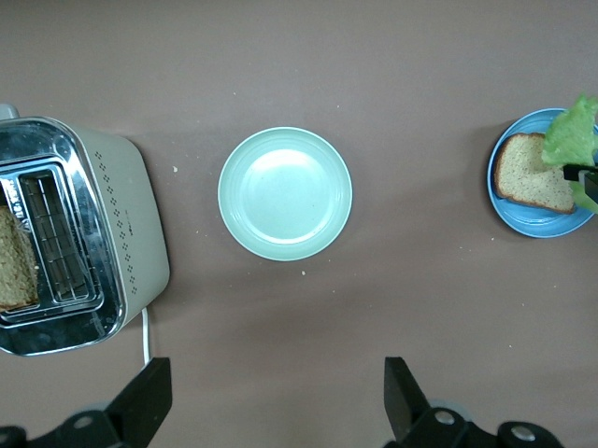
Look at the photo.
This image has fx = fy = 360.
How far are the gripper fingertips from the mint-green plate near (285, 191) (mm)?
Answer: 408 mm
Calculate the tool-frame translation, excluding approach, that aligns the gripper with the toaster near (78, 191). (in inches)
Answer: 8.7 in to the left, 3.2 in up
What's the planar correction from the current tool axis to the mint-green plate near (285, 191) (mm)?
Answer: 16 mm to the left, 83 mm up
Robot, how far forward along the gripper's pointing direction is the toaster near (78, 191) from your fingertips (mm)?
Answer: 212 mm
